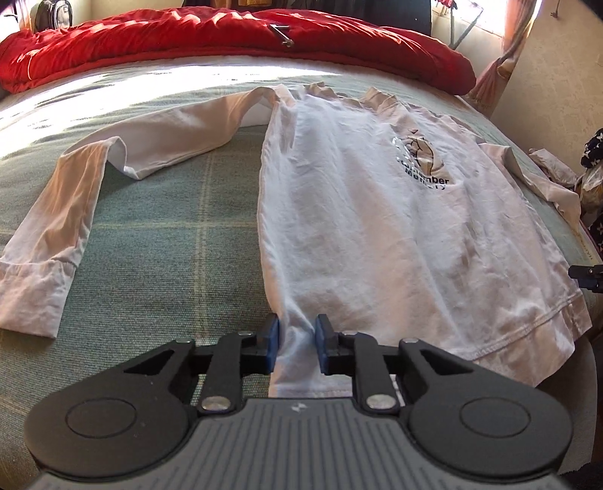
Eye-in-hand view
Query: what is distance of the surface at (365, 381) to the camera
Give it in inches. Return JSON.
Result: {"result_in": 2.7}
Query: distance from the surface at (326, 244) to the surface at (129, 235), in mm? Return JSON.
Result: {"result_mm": 145}
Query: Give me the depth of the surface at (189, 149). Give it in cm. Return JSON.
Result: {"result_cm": 25.3}
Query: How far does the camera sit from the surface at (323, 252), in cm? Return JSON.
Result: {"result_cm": 19.8}
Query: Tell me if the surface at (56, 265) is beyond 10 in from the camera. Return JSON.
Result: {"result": false}
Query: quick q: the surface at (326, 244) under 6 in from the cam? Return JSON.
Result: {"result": false}
